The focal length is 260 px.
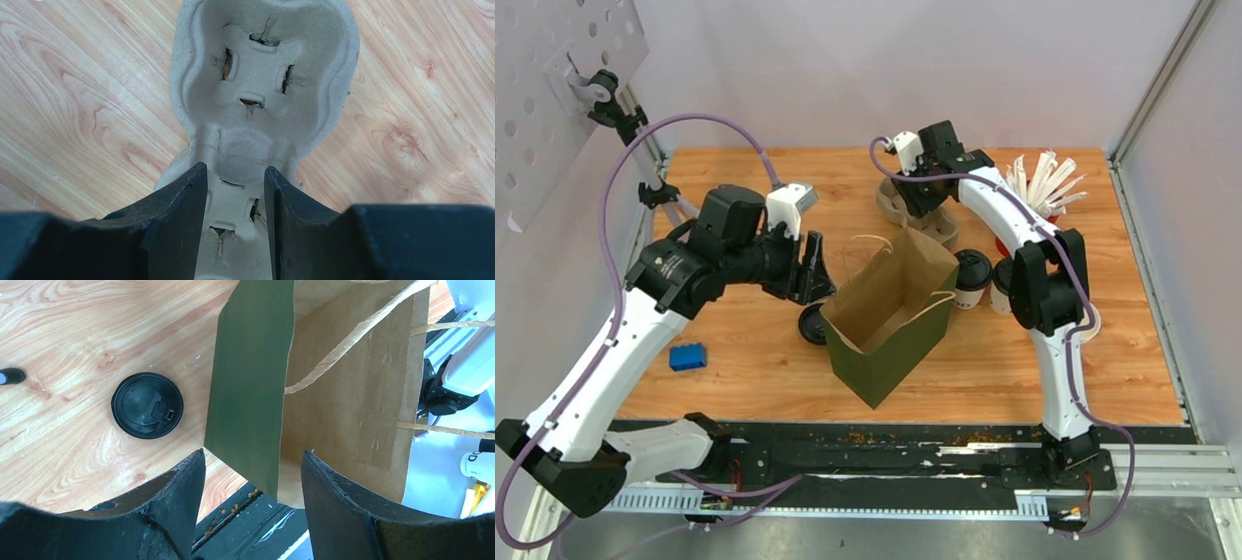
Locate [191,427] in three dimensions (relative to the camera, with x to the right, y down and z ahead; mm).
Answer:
(-86, 10, 407)

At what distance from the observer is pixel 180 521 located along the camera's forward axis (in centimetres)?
9.4

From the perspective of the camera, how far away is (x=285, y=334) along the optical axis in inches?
6.56

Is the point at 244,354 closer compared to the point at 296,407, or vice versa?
the point at 244,354

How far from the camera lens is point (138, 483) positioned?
0.385m

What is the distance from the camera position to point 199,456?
131mm

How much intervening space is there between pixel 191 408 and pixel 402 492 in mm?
302

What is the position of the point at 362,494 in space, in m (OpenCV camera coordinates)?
(0.038, 0.025, 0.085)

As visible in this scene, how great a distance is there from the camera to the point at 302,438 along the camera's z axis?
342 mm

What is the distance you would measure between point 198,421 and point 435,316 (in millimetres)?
581

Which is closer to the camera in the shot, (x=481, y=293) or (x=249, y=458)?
(x=249, y=458)

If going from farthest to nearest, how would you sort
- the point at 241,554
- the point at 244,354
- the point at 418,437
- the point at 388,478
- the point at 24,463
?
the point at 418,437 → the point at 241,554 → the point at 24,463 → the point at 244,354 → the point at 388,478

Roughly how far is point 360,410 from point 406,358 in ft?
0.202

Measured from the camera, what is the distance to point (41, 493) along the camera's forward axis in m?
0.346

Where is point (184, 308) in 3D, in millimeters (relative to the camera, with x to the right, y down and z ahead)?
(-94, -166, 397)

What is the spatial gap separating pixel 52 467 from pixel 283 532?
1.210ft

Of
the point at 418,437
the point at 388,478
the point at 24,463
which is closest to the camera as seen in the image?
the point at 388,478

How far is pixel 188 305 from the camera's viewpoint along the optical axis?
0.399m

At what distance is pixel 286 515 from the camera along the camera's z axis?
46.5 cm

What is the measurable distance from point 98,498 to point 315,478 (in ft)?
1.183

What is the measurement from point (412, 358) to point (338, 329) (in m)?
0.105

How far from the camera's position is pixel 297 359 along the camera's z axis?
369mm
